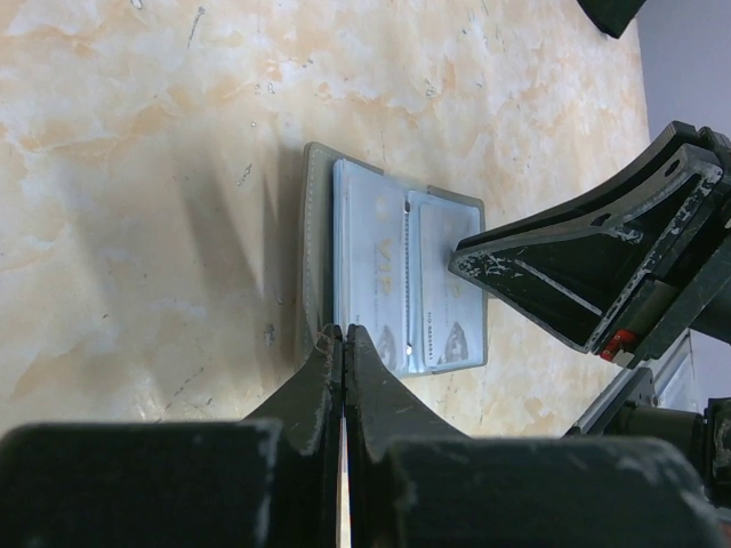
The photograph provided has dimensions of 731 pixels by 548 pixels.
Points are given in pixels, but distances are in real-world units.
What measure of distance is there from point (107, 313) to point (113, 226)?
2.8 cm

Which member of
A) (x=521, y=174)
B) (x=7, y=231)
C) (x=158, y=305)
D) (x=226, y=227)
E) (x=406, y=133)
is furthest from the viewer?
(x=521, y=174)

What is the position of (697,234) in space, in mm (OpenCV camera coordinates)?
(130, -16, 198)

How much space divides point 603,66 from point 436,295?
38.2 cm

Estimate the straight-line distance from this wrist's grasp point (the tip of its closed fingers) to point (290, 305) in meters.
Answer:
0.064

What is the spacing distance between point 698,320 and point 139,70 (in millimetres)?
246

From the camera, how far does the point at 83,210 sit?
15.0 centimetres

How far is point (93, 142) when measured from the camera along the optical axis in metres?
0.153

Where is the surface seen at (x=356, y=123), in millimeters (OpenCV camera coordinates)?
(-4, -73, 240)

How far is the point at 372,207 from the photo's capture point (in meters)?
0.223

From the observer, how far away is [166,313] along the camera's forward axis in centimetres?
16.8

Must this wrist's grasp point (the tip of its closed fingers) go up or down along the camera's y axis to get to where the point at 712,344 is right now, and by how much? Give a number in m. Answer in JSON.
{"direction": "down", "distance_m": 0.078}

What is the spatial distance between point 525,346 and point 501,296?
0.383 feet

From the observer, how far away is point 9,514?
2.9 centimetres

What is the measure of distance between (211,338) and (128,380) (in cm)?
3.2

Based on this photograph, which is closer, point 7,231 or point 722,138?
point 7,231

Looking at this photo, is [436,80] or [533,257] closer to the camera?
[533,257]

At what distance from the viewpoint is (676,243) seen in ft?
0.662

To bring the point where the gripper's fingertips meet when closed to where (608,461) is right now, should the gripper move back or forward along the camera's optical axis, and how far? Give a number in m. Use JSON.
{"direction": "back", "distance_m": 0.116}

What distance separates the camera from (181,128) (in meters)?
0.174

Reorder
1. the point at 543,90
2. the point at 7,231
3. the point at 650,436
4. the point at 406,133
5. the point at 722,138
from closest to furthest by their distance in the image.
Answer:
the point at 7,231 → the point at 722,138 → the point at 406,133 → the point at 543,90 → the point at 650,436

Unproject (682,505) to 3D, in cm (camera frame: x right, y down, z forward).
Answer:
(2.0, 1.4, 3.1)

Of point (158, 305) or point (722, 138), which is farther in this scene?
point (722, 138)

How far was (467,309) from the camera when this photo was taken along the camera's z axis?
0.951ft

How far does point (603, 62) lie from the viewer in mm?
505

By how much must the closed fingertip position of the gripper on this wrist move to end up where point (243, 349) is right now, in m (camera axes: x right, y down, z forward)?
(-0.041, 0.010, 0.041)
